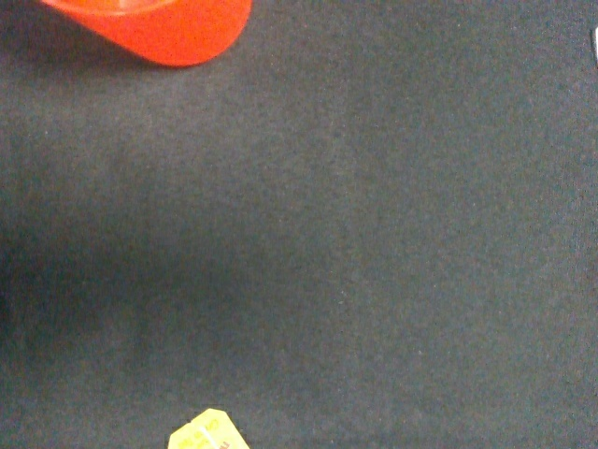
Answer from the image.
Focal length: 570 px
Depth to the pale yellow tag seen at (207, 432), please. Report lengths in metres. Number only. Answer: 0.227
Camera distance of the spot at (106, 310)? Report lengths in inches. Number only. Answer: 9.0
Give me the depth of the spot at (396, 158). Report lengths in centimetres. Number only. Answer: 22.8
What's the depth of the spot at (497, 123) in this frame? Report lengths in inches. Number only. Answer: 8.9
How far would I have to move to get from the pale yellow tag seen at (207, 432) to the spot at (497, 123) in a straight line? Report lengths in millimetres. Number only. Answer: 168
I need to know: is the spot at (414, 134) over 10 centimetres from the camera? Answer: yes
